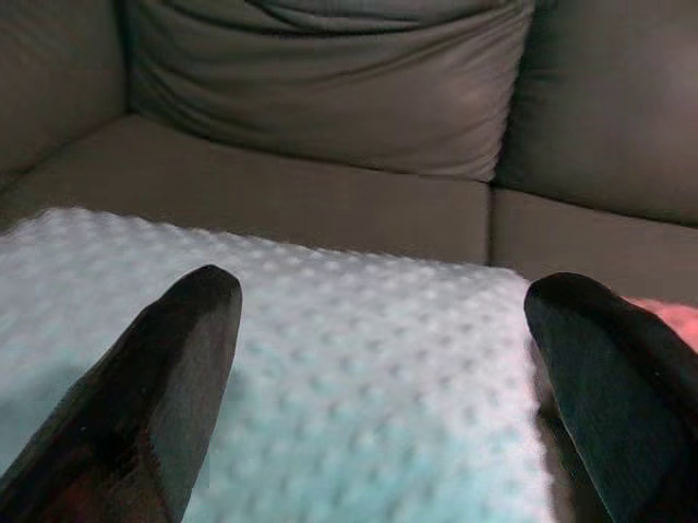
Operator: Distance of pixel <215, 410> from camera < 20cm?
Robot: yes
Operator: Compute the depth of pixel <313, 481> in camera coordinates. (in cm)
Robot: 20.7cm
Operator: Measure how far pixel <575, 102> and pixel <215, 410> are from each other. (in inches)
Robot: 21.3in
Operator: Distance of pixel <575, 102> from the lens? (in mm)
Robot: 505mm
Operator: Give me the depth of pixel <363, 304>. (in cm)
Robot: 27.7cm
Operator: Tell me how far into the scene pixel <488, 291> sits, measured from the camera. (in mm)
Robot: 306mm
